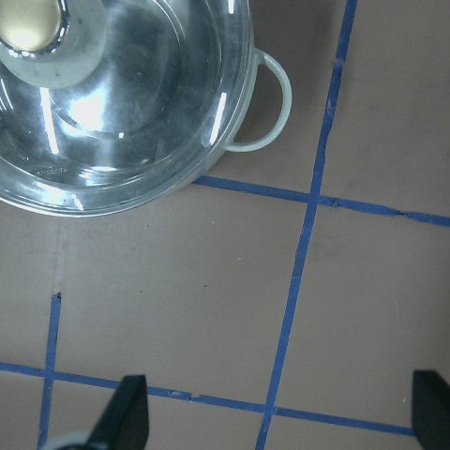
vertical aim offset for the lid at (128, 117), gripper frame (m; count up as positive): +0.132
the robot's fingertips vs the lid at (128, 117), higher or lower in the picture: lower
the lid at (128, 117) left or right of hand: left
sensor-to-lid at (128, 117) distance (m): 0.384
